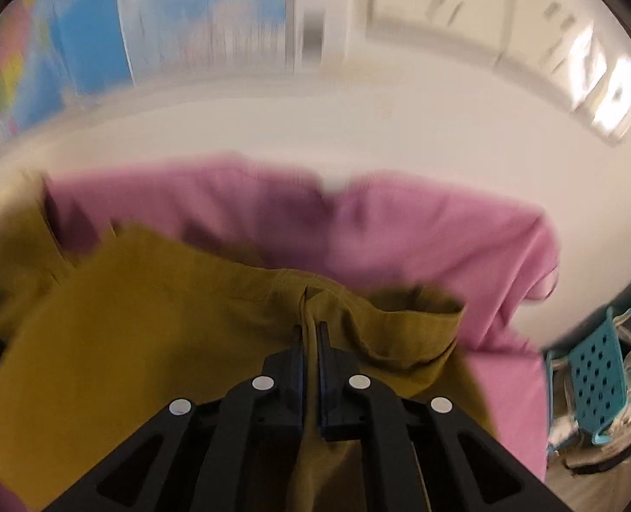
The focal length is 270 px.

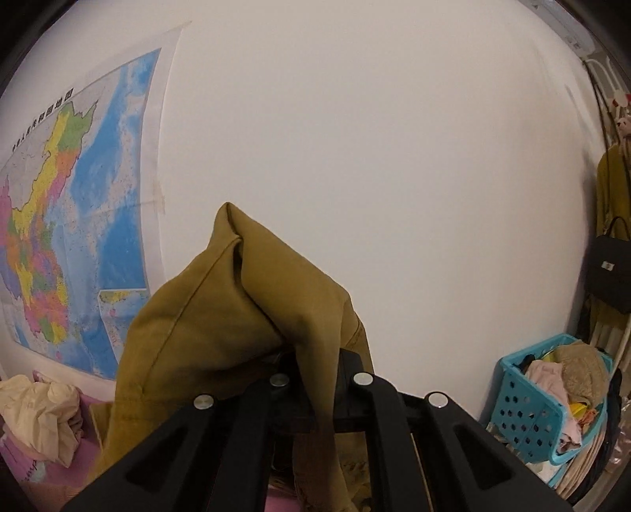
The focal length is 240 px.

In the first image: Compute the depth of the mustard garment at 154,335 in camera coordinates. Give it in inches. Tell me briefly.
Somewhere near 4.8 inches.
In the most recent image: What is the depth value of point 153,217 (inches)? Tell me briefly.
Somewhere near 10.1 inches.
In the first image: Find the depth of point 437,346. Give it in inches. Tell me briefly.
5.0 inches.
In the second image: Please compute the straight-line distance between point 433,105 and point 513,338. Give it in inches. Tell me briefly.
I get 19.4 inches.
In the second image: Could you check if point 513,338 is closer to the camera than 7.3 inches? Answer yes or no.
no
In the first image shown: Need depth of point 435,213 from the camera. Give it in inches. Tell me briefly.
Looks like 7.3 inches.
